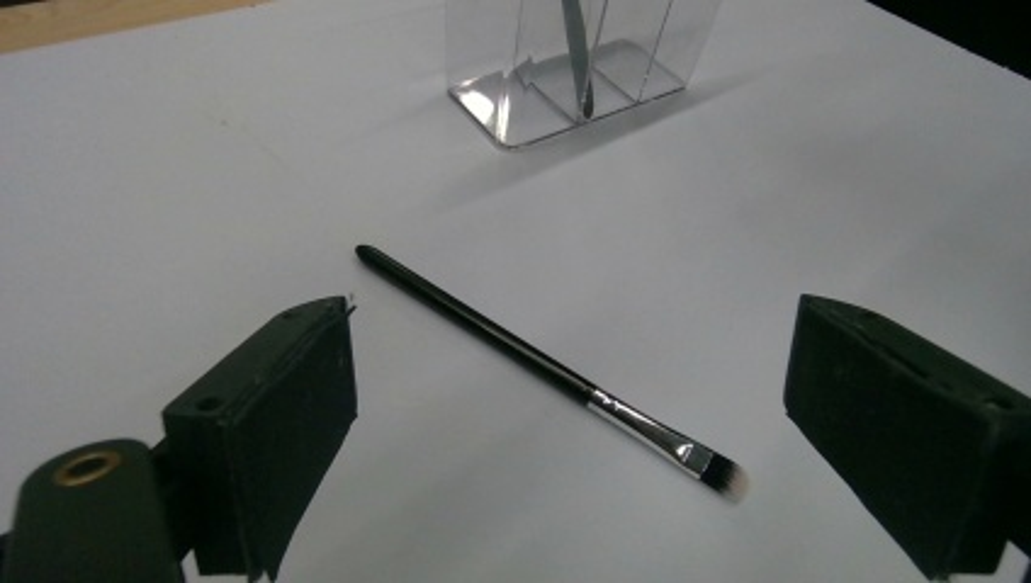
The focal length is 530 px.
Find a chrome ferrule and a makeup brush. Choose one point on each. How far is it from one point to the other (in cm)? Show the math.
Chrome ferrule: pixel (677, 448), depth ≈ 16.3 cm
Makeup brush: pixel (706, 467), depth ≈ 15.9 cm
Gap in the image plane ≈ 0.9 cm
Depth gap = 16.3 − 15.9 = 0.4 cm
Total distance = √(gap in the image plane² + depth gap²) = √(0.9² + 0.4²) = 1.0 cm
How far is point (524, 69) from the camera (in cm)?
21.4
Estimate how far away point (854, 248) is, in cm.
23.1
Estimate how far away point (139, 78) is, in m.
0.25
